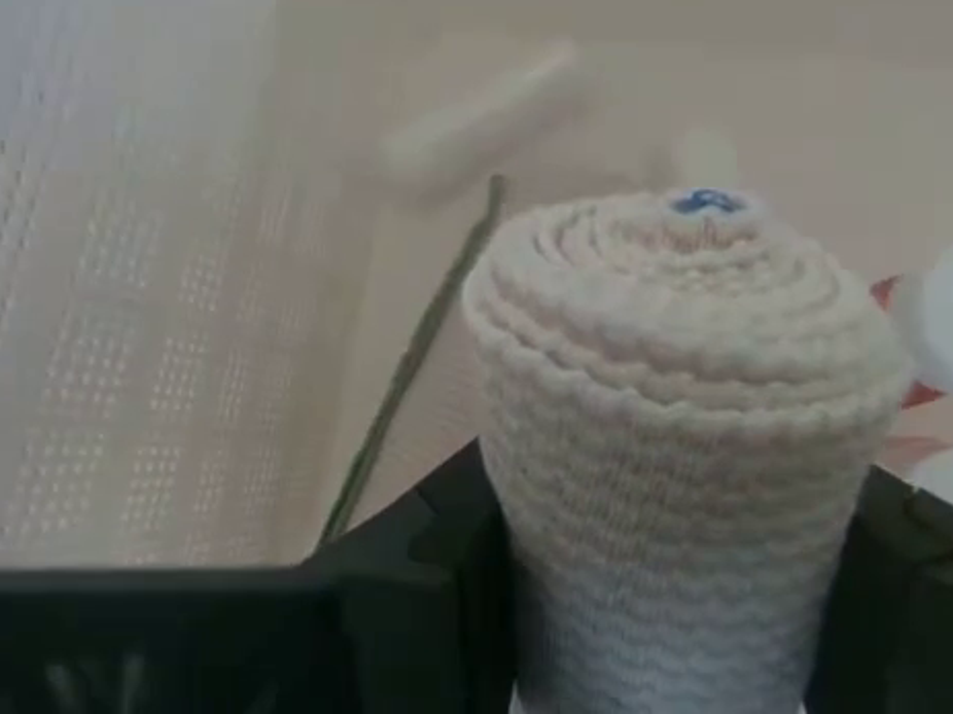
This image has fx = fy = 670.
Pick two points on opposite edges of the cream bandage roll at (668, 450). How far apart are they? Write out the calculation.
Real size: about 3.9 cm
Edges: (484, 450), (875, 450)
Size in the image = 875 - 484 = 391 px
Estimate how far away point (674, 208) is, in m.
0.07
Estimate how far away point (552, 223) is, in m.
0.07
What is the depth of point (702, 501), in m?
0.06
